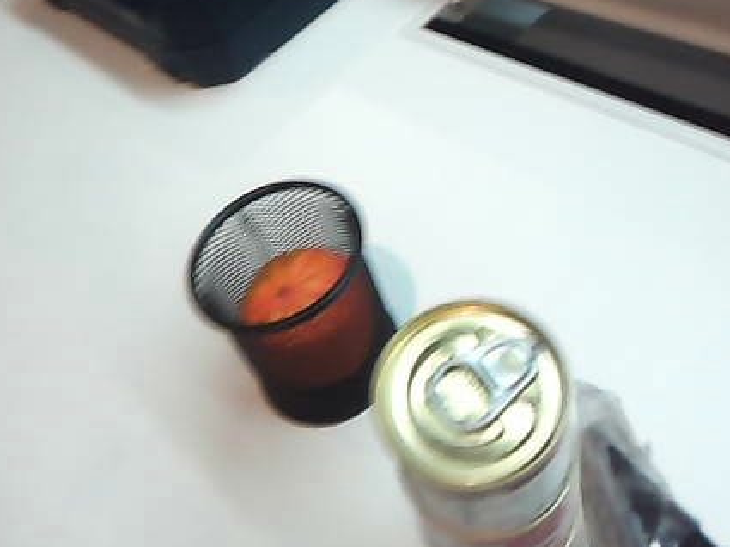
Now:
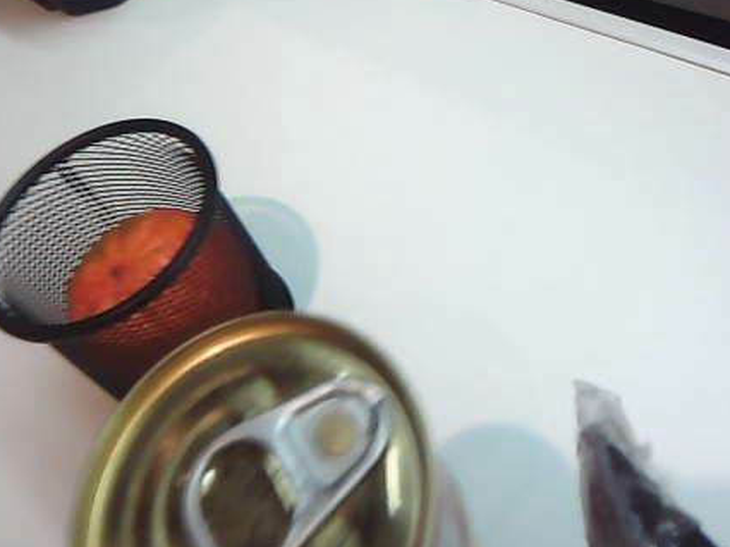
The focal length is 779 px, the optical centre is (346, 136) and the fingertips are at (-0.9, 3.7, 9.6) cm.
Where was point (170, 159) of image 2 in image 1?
[324, 211]
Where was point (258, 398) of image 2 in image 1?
[465, 344]
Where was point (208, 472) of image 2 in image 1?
[441, 378]
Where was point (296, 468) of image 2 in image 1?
[492, 377]
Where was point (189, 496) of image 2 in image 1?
[432, 390]
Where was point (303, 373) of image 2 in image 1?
[490, 331]
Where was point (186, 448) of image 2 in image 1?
[423, 367]
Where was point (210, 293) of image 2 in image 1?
[352, 311]
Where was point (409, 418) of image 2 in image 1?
[553, 355]
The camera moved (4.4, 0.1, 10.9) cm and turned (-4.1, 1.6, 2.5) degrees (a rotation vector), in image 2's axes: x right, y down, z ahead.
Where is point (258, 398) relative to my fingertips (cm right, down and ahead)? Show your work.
In image 1: (465, 344)
Lens distortion: small
Corrected for the turn = (465, 344) rotated by (4.1, -1.6, -2.5) degrees = (449, 280)
Parallax in x = 449 - 258 = 191 px
Pixels from centre = 449 - 346 = 103 px
Depth = (focal length · move right - pixels from centre · move ahead) / parallax = (779 · 4.4 - 103 · 10.9) / 191 = (3427.6 - 1122.7) / 191 = 2304.9 / 191 = 12.1 cm
Right of the camera = (x - centre x) · depth / focal length = (258 - 346) · 12.1 / 779 = -1.4 cm
Down from the camera = (y - centre y) · depth / focal length = (398 - 136) · 12.1 / 779 = 4.1 cm
Offset = (right, down, depth) - fingertips = (-1.4, 4.1, 12.1) - (-0.9, 3.7, 9.6) = (-0.5, 0.4, 2.5) cm
Between the fingers? no
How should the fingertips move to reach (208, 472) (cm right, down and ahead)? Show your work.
In image 1: (441, 378)
Lens distortion: small
Corrected for the turn = (441, 378) rotated by (4.1, -1.6, -2.5) degrees = (426, 314)
Parallax in x = 426 - 208 = 218 px
Pixels from centre = 426 - 346 = 80 px
Depth = (focal length · move right - pixels from centre · move ahead) / parallax = (779 · 4.4 - 80 · 10.9) / 218 = (3427.6 - 872) / 218 = 2555.6 / 218 = 11.7 cm
Right of the camera = (x - centre x) · depth / focal length = (208 - 346) · 11.7 / 779 = -2.1 cm
Down from the camera = (y - centre y) · depth / focal length = (472 - 136) · 11.7 / 779 = 5.0 cm
Offset = (right, down, depth) - fingertips = (-2.1, 5.0, 11.7) - (-0.9, 3.7, 9.6) = (-1.2, 1.3, 2.1) cm
Between the fingers? no
